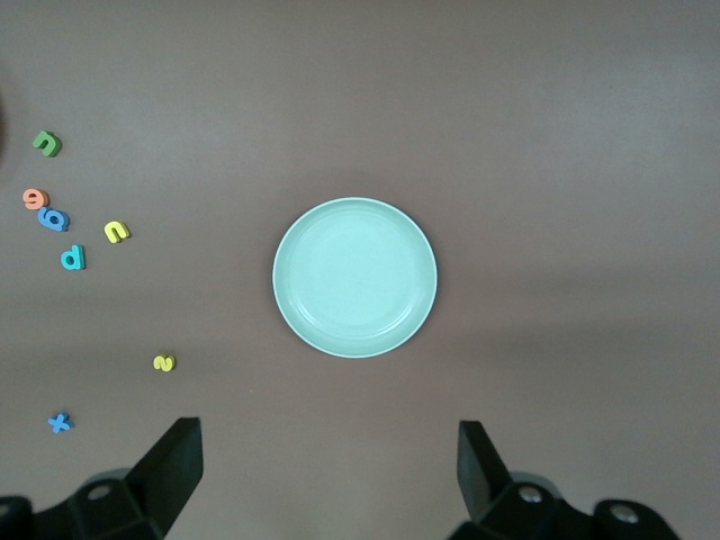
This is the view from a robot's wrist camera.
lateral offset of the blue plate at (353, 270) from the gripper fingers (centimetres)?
Right by 0.3 centimetres
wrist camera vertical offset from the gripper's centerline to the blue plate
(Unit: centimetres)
Up by 1.7 centimetres
